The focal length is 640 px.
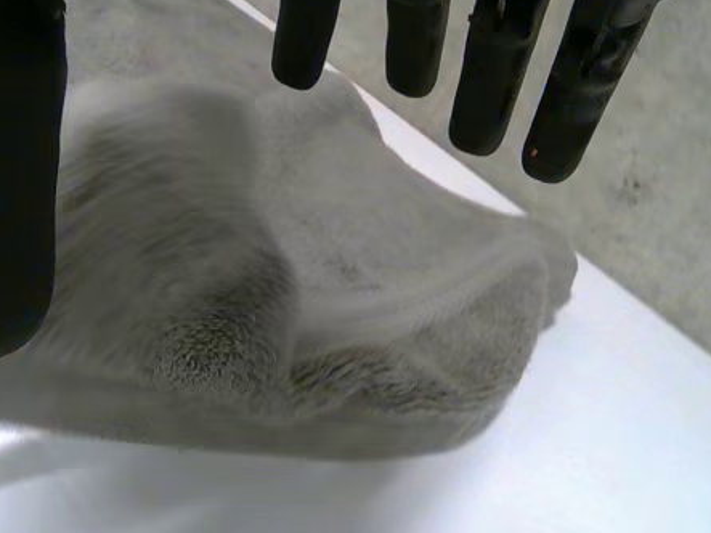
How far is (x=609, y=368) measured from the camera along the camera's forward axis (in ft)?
1.439

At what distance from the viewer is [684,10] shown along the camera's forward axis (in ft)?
1.796

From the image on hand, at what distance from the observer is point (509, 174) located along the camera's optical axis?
0.642m

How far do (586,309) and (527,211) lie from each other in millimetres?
158

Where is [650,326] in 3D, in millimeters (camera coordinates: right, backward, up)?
(243, -541, -50)

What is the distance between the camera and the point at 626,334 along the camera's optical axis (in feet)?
1.645

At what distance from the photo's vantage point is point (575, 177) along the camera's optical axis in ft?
1.998

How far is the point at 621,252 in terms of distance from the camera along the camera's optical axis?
23.50 inches

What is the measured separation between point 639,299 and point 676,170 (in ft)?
0.382

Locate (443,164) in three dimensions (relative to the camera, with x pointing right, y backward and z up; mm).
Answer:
(85, -631, 99)

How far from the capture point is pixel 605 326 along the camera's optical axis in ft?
1.617

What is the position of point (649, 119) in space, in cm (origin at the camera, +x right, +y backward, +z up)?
(25.3, -57.2, 12.7)

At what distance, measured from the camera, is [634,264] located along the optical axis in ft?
1.944

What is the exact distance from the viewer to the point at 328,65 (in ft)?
2.397
